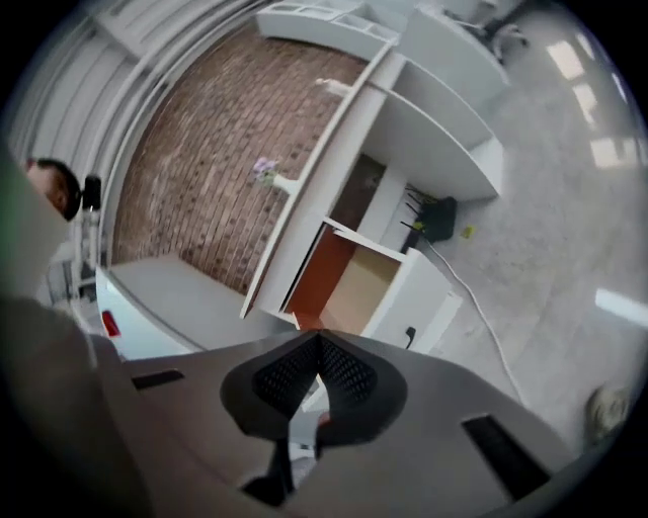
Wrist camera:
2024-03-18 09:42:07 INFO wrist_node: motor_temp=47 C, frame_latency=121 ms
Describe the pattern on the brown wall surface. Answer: brick pattern
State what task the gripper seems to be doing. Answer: The gripper seems to be working at an open drawer in a white cabinet, perhaps opening or closing it.
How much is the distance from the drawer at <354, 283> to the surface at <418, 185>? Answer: About 79.1 centimetres
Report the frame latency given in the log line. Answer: 121 ms
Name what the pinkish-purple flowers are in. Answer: a white vase
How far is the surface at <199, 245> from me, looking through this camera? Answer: About 88.7 centimetres
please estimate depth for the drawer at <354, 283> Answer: About 42.4 centimetres
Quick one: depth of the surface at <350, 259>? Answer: About 46.8 centimetres
